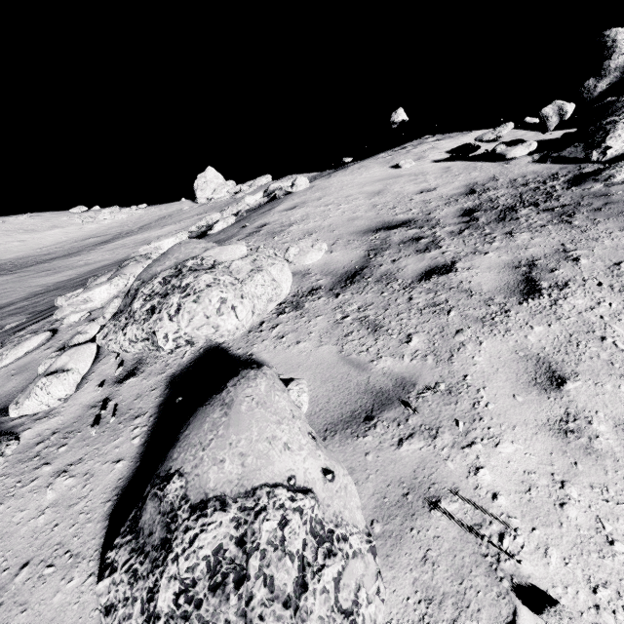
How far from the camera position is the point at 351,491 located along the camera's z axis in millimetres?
1694

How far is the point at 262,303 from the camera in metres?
3.22

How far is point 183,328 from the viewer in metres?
2.90

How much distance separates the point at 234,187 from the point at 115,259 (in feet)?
56.3

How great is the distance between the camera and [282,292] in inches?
138

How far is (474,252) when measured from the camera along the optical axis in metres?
4.32

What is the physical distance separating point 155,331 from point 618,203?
6.65m

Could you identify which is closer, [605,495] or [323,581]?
[323,581]

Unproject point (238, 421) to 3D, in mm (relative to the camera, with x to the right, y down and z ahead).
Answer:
(-476, 710, 2020)

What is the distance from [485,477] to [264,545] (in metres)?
1.27

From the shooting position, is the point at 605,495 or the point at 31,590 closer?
the point at 605,495

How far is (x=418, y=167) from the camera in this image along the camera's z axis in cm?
984

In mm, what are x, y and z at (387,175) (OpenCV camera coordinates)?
(2337, -4236, 9648)

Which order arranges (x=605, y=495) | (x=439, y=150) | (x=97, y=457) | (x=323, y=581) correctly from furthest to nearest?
(x=439, y=150)
(x=97, y=457)
(x=605, y=495)
(x=323, y=581)

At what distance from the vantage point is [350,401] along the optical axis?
99.6 inches

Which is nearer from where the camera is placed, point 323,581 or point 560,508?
point 323,581

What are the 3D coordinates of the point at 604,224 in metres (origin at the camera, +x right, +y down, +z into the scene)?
(3.98, -1.19, 4.24)

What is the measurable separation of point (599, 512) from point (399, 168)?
1063 centimetres

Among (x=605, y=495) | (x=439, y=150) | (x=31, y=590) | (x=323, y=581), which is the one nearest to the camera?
(x=323, y=581)

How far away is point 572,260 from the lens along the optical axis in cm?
362

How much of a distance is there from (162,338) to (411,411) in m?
2.29

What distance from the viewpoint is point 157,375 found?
3.52m

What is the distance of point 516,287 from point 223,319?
308cm
